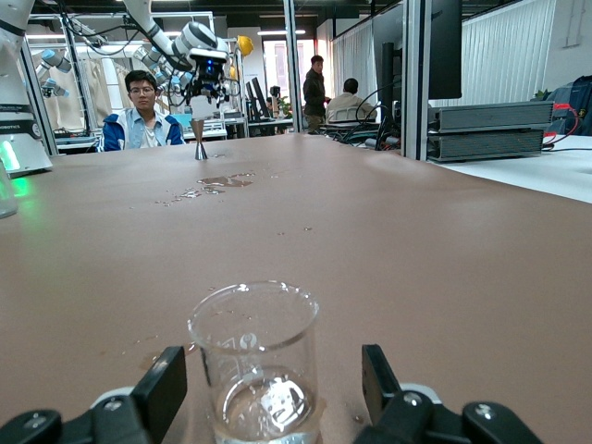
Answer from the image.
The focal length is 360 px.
How much distance separates the camera from the spot at [522, 314]? Reply in plain English.
Answer:
In this image, the depth of the spot at [522, 314] is roughly 22.2 cm.
In this photo, does the spot at [46, 232] lie less than 20 cm from the point the shot was taken from?
Answer:
no
The spot at [318, 277]: less than 10 cm from camera?
Answer:
no
